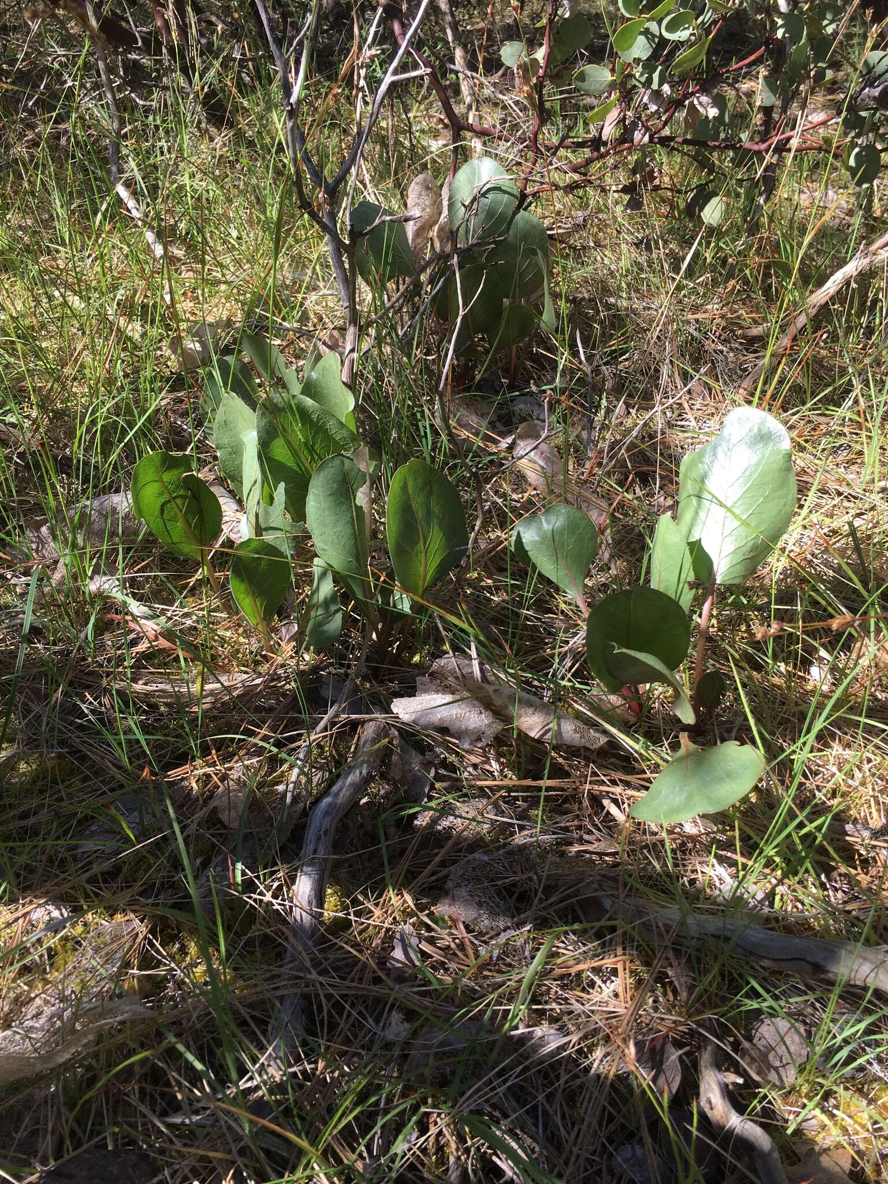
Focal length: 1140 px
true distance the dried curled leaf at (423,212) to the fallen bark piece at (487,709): 464 mm
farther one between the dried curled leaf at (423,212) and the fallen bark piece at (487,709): the dried curled leaf
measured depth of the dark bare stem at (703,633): 744 mm
